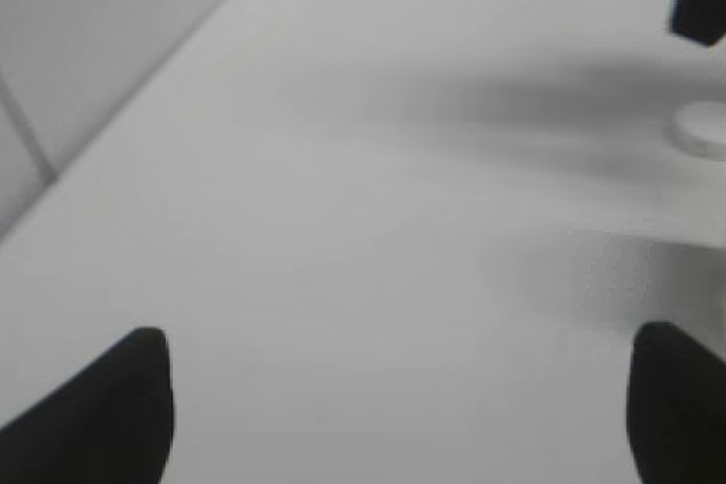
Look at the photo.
<question>Does the round white cap located at column 709, row 130 lie left or right of the jaws?</question>
<answer>right</answer>
<question>How far does the hand need to go straight ahead to be even with the round white cap located at column 709, row 130, in centimetres?</question>
<answer>31.1</answer>
